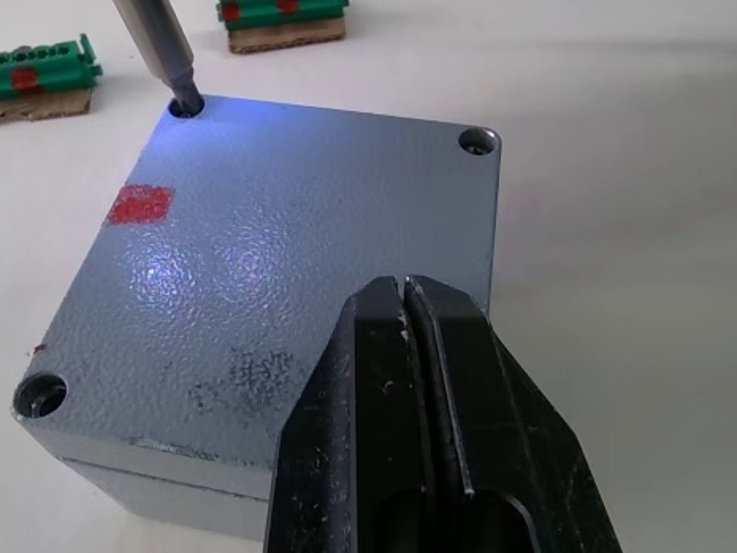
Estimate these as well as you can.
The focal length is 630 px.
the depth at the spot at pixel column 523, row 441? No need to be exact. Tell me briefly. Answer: Looks like 7 cm.
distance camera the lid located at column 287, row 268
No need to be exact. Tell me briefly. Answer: Approximately 11 cm.
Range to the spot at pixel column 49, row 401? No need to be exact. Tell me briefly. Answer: Roughly 10 cm from the viewpoint.
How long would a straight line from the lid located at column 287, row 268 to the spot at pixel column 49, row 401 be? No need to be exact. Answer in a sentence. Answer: I'd say 5 cm.
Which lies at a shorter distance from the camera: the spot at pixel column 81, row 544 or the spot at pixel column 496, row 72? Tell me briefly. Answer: The spot at pixel column 81, row 544, it seems.
